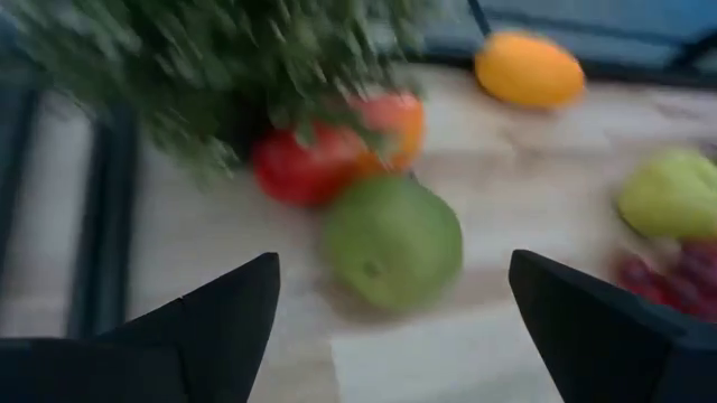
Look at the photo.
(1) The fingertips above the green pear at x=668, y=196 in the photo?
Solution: No.
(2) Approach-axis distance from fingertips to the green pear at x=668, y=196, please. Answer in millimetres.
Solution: About 183 mm along the axis.
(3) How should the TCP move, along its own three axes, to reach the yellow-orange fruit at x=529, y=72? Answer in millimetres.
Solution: Move the gripper 137 mm to the right, 57 mm up and 243 mm forward.
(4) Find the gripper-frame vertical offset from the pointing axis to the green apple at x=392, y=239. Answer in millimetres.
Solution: In the tool frame, the vertical correction needed to align with the green apple at x=392, y=239 is 24 mm down.
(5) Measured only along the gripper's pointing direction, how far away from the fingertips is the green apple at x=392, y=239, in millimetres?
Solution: 72 mm from the fingertips.
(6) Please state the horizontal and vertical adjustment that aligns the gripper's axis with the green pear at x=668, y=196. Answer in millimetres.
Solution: The in-plane displacement from the gripper axis to the green pear at x=668, y=196 amounts to 240 mm to the right and 38 mm down.
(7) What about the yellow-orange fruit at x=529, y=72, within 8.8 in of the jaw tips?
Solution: no
